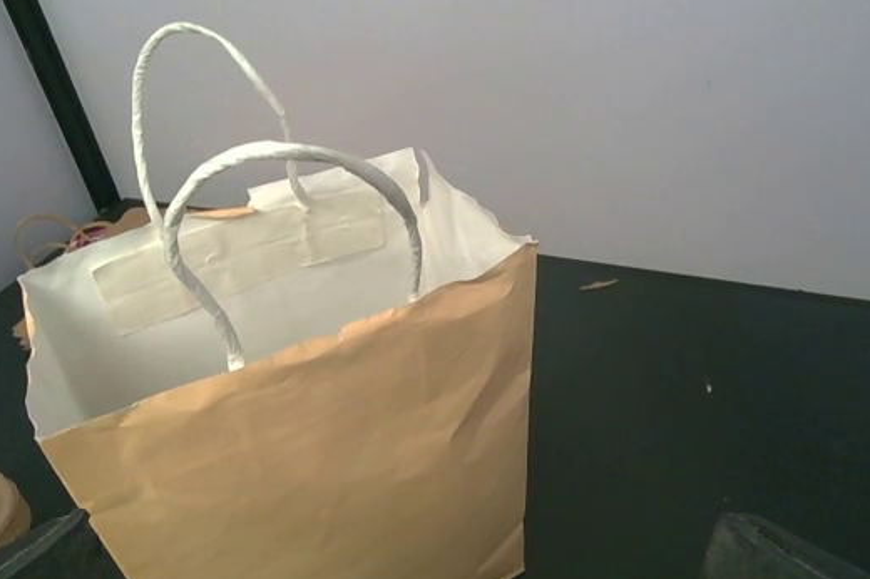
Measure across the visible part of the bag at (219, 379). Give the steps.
Real span ≈ 20.6 cm
Edges: (64, 480), (482, 209)
Span in the image = sqrt((482 - 64)^2 + (480 - 209)^2) = 498 px
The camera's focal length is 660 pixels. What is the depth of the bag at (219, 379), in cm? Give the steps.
Depth = focal length * real span / span in the image = 660 * 20.6 / 498 = 27.3 cm
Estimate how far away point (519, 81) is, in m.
0.63
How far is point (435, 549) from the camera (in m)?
0.36
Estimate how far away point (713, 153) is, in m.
0.60
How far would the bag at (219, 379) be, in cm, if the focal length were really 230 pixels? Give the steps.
Depth = focal length * real span / span in the image = 230 * 20.6 / 498 = 9.5 cm
